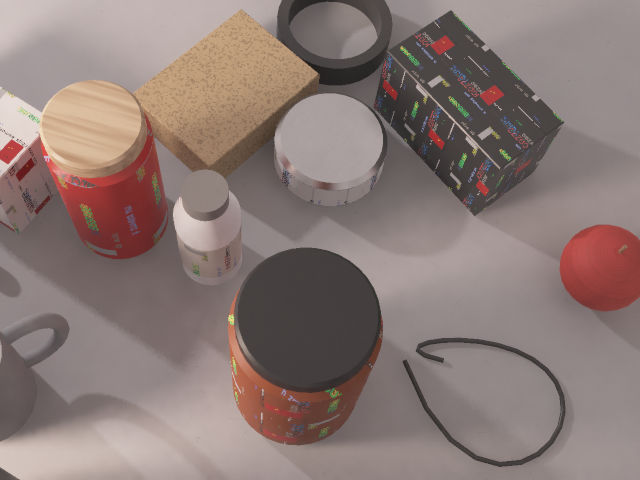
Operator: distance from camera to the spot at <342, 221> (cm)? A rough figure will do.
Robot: Roughly 67 cm.
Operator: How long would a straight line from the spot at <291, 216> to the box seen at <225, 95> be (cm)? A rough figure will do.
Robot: Approximately 10 cm.
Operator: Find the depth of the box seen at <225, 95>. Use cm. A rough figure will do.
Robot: Its depth is about 66 cm.
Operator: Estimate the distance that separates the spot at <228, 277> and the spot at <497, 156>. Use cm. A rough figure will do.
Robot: Roughly 21 cm in a straight line.
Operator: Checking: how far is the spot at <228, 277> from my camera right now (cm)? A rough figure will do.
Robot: It's 63 cm away.
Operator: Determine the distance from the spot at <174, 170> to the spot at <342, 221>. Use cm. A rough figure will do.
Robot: Roughly 13 cm.
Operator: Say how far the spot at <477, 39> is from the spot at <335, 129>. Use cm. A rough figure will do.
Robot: Estimated: 12 cm.
